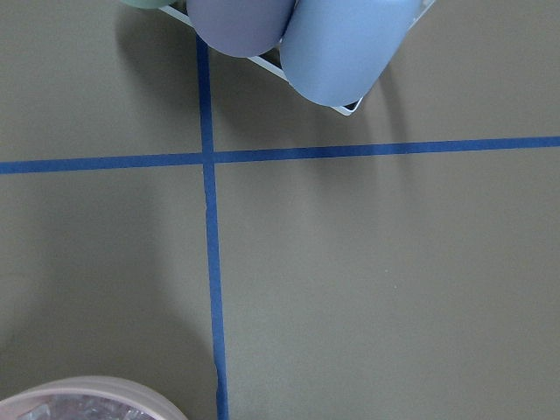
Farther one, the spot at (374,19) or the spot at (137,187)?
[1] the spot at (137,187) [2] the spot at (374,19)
[1]
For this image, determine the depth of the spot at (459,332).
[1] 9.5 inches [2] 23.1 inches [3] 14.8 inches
[3]
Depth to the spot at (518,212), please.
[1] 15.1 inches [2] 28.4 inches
[1]
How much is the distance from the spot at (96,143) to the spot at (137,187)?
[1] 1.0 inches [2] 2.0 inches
[2]
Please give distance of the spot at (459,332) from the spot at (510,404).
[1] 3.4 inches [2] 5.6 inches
[1]
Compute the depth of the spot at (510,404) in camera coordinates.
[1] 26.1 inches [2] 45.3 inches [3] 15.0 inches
[3]
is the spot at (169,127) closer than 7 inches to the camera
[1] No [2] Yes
[1]
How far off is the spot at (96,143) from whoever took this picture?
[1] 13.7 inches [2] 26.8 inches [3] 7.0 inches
[1]
